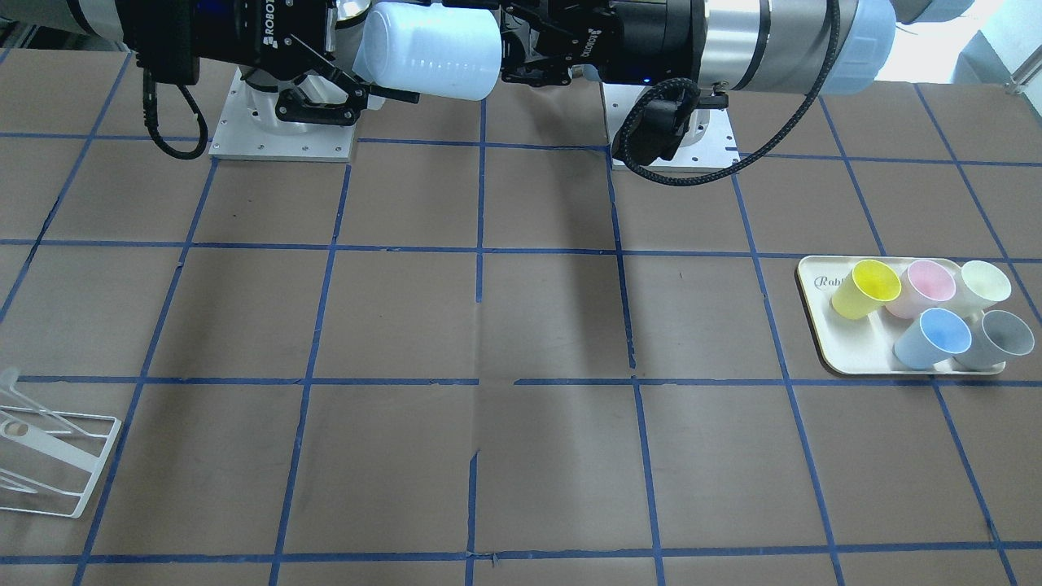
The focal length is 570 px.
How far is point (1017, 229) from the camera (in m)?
1.043
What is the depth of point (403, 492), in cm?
76.9
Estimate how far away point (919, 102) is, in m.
1.214
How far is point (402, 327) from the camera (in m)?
0.900
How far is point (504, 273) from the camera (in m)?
0.946
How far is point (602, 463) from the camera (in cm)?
79.9
